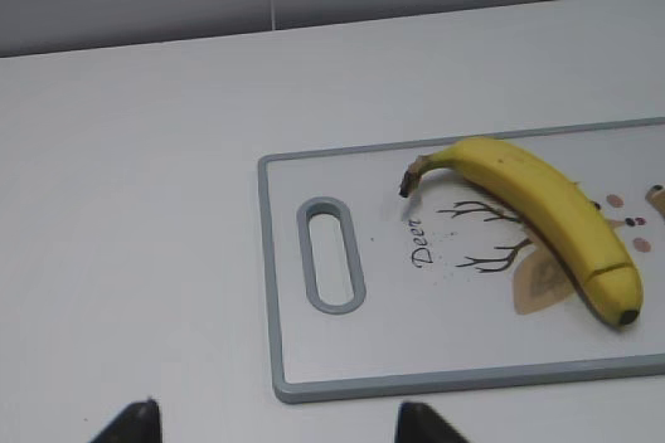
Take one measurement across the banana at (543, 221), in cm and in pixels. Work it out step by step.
True size: about 16.8 cm
Opposite edges: (433, 153), (642, 283)
Apparent size = sqrt((642 - 433)^2 + (283 - 153)^2) = 246 px
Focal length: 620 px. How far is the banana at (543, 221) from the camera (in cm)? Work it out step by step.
Distance from the camera = focal length * true size / apparent size = 620 * 16.8 / 246 = 42.3 cm
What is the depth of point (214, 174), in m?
0.522
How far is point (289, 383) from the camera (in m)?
0.381
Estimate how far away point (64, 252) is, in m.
0.478
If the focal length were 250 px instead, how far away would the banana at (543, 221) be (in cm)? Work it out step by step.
Distance from the camera = focal length * true size / apparent size = 250 * 16.8 / 246 = 17.1 cm
